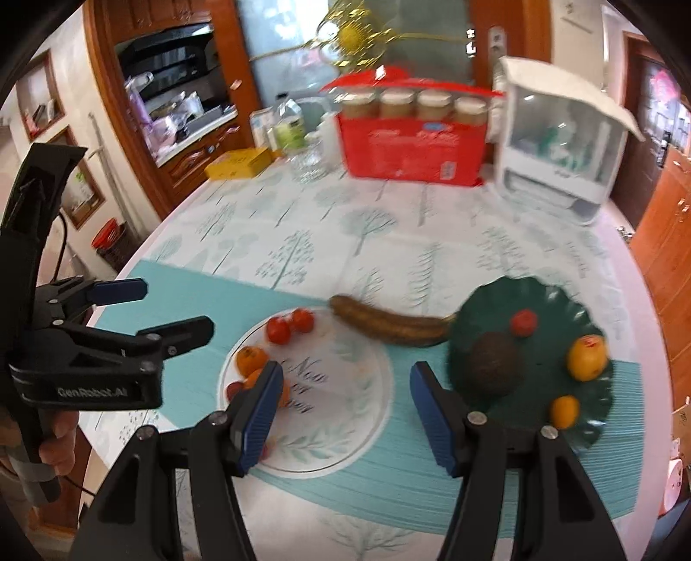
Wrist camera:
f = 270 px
Q: Please identify which of the dark green scalloped plate and the surface at (509, 367) is nearest the camera.
A: It looks like the surface at (509, 367) is nearer.
Q: What's the depth to the surface at (381, 468)? No need to be exact.
A: 21 centimetres from the camera.
Q: What's the distance from my viewpoint to the brown banana? No need to be exact.
A: Maybe 27 centimetres.
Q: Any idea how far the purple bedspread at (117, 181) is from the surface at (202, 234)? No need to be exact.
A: I can't answer that: there isn't a purple bedspread in the photo.
